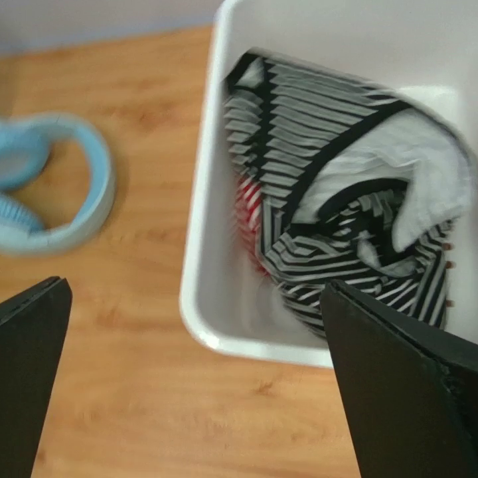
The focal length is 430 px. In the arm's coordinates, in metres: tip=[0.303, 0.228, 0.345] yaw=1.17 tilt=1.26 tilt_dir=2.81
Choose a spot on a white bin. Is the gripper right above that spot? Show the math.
White bin: pixel (207, 249)
Where the gripper would land: (253, 344)
Error right in the picture ≈ -0.034 m
Error up in the picture ≈ 0.079 m
Picture right, in the arm's axes = (cos(yaw), sin(yaw)) = (cos(1.17), sin(1.17)) = (0.390, 0.921)
Picture up, in the arm's axes = (-sin(yaw), cos(yaw)) = (-0.921, 0.390)
Move = error right × picture right + error up × picture up = -0.034 × (0.390, 0.921) + 0.079 × (-0.921, 0.390) = (-0.086, -0.001) m
New position = tip + move = (0.303, 0.228) + (-0.086, -0.001) = (0.217, 0.227) m
Distance to move = √((-0.086)² + (-0.001)²) = 0.086 m
Lined up (within 0.02 m)? 0.086 ≥ 0.02, so no
